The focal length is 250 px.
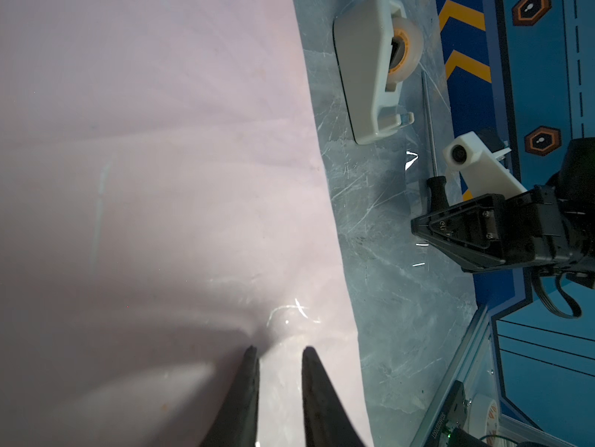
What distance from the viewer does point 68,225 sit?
0.064m

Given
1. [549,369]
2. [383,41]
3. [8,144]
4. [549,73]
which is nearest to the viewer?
[8,144]

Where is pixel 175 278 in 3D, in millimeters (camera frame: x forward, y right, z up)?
(84, -42, -18)

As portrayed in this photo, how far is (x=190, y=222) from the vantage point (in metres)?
0.087

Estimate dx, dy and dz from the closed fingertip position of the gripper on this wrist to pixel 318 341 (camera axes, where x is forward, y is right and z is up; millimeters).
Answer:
(29, 17, -4)

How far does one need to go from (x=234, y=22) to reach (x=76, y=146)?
0.247ft

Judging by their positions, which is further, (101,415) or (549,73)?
(549,73)

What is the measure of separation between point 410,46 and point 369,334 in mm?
270

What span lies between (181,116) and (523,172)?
0.607m

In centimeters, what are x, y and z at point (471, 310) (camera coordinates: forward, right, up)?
(52.5, 34.3, -16.0)

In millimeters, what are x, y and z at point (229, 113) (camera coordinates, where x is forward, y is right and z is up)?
(101, -29, 42)

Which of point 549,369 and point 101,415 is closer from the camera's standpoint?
point 101,415

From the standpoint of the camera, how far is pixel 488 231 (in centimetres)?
26.0

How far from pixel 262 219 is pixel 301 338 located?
0.054 metres

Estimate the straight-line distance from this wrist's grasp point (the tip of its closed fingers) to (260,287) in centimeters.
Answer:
2.8

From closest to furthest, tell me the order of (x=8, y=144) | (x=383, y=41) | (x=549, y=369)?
(x=8, y=144) → (x=383, y=41) → (x=549, y=369)

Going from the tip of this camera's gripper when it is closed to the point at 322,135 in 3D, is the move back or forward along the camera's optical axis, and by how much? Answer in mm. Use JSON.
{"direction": "forward", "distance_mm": 140}

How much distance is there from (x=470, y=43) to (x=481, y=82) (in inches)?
2.78

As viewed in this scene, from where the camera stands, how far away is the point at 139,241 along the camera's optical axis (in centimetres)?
7.7

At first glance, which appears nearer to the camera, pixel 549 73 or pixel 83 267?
pixel 83 267

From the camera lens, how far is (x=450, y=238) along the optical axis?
0.855 feet

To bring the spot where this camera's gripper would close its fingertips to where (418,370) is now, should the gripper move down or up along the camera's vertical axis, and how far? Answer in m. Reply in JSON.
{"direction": "down", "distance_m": 0.142}

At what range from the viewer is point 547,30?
0.416 metres

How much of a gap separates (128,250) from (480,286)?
0.703 meters

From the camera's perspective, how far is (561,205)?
0.915 feet

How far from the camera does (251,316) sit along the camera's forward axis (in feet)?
0.337

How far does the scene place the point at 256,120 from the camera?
11.1cm
